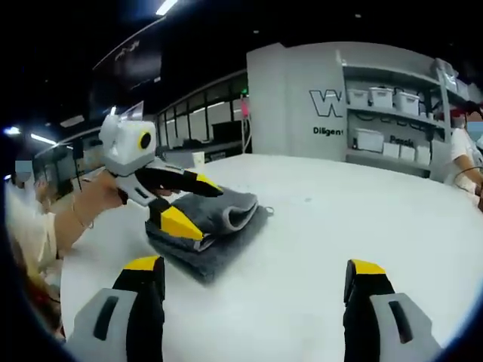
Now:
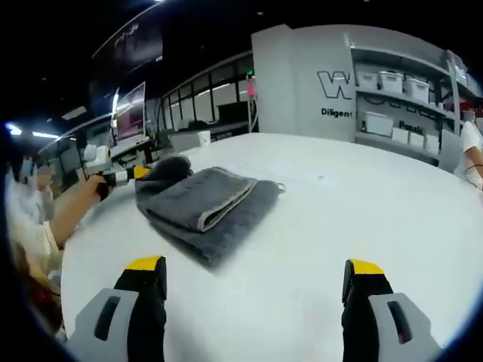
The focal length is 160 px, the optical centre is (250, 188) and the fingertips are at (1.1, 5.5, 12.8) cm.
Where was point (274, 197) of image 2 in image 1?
[263, 220]
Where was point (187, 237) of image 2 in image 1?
[184, 255]
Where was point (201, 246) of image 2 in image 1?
[197, 264]
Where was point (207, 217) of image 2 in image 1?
[204, 238]
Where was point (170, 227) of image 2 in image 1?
[167, 247]
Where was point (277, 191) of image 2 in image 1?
[266, 214]
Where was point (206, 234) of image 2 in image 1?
[201, 254]
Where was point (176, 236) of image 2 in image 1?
[173, 254]
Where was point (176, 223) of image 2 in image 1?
[174, 244]
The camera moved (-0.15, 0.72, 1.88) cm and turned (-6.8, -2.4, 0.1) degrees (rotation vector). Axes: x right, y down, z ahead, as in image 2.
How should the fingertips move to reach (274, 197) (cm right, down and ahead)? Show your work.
Same point in image 1: (263, 220)
Lens distortion: small
Corrected for the turn = (263, 220) rotated by (6.8, 2.4, -0.1) degrees = (270, 201)
Parallax in x = 270 - 274 = -4 px, too small to triangulate
Depth ≈ 27.1 cm
Right of the camera ≈ 4.1 cm
Down from the camera ≈ 1.7 cm
From the fingertips = (right, down, depth) - fingertips = (4.1, 1.7, 27.1) - (1.1, 5.5, 12.8) = (3.0, -3.8, 14.3) cm
Between the fingers? no
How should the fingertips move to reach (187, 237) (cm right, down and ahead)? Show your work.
Same point in image 1: (184, 255)
Lens distortion: too large to triangulate
Depth ≈ 17.4 cm
Right of the camera ≈ -7.5 cm
Down from the camera ≈ 5.9 cm
From the fingertips = (right, down, depth) - fingertips = (-7.5, 5.9, 17.4) - (1.1, 5.5, 12.8) = (-8.6, 0.4, 4.6) cm
Between the fingers? no
